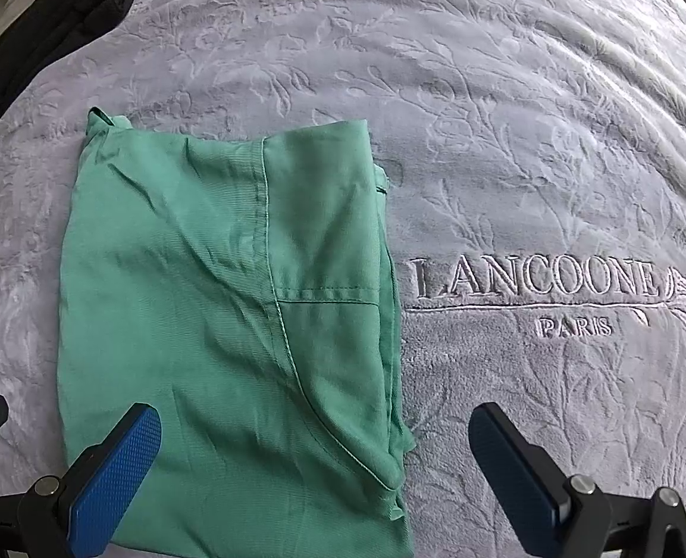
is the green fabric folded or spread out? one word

folded

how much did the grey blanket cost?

can't tell from a photo

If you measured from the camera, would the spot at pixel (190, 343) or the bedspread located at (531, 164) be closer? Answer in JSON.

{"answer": "spot at pixel (190, 343)"}

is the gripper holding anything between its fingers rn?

no, nothing gripped

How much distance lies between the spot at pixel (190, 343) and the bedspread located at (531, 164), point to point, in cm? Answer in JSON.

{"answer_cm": 27.6}

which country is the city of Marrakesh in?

Morocco

